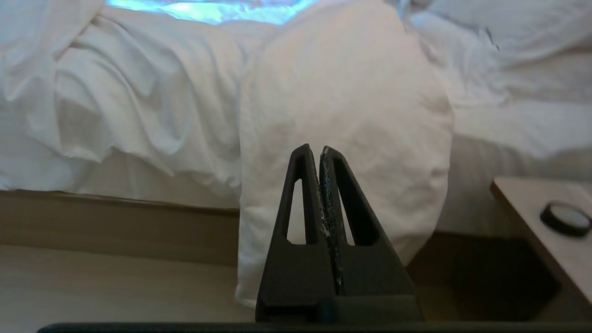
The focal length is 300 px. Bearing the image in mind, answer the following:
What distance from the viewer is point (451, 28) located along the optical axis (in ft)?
2.799

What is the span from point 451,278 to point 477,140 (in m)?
0.507

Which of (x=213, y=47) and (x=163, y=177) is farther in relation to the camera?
(x=163, y=177)

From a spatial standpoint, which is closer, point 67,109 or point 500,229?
point 67,109

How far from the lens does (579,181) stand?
21.32 inches

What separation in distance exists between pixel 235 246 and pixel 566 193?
0.739 metres

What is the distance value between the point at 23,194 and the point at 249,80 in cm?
62.9

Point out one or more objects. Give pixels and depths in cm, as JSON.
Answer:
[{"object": "tabletop", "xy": [532, 218], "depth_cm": 43.4}]

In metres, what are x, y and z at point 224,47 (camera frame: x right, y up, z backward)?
(-0.121, 0.198, -0.492)

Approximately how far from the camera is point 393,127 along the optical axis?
0.448m

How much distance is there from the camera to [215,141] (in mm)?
478

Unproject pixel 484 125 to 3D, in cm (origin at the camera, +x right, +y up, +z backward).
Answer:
(34.8, 7.8, -55.2)

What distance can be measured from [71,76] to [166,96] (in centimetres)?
16.6

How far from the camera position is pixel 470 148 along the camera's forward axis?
54.6 cm

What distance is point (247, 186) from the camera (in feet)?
1.466

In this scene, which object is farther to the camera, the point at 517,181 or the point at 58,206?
the point at 58,206

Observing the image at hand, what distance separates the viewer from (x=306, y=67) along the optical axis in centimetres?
46.6

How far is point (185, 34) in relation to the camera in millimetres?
512
